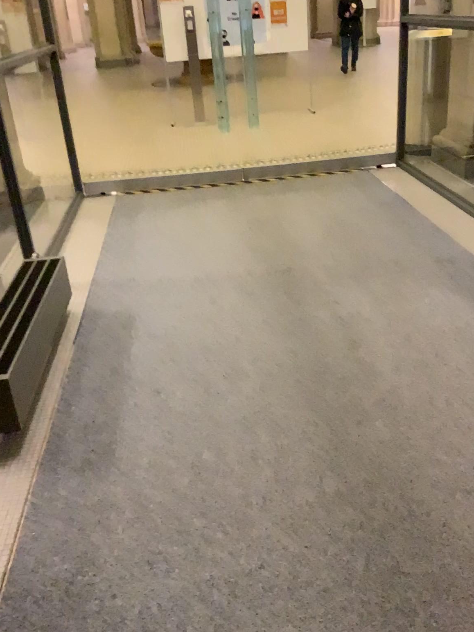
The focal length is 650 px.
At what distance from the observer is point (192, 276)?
3.66m

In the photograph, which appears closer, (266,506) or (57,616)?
(57,616)

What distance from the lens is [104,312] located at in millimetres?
3289

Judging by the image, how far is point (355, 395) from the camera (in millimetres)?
2422

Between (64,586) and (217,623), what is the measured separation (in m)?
0.43

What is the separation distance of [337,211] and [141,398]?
8.03ft

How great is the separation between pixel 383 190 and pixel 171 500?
3476 mm

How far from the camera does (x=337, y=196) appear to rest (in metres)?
4.79

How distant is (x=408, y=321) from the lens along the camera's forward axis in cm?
292

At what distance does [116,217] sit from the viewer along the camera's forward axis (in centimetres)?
476

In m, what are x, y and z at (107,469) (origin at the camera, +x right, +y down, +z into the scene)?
(-0.43, 0.50, 2.16)

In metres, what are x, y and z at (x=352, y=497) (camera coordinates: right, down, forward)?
(0.34, 0.54, 1.93)

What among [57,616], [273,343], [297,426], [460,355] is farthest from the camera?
[273,343]

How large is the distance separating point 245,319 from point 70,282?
1146 millimetres

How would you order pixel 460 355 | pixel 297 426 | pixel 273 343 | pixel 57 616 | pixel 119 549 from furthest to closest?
pixel 273 343 → pixel 460 355 → pixel 297 426 → pixel 119 549 → pixel 57 616

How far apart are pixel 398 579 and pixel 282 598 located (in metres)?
0.30

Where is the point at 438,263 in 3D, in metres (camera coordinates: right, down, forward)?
(1.10, -0.28, 3.52)

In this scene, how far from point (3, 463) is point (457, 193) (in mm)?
3602

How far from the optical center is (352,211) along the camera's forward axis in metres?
4.46

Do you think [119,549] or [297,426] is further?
[297,426]

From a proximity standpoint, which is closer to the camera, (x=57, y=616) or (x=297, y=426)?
(x=57, y=616)

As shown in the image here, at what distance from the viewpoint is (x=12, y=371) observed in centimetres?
233

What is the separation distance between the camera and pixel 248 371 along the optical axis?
8.71 feet
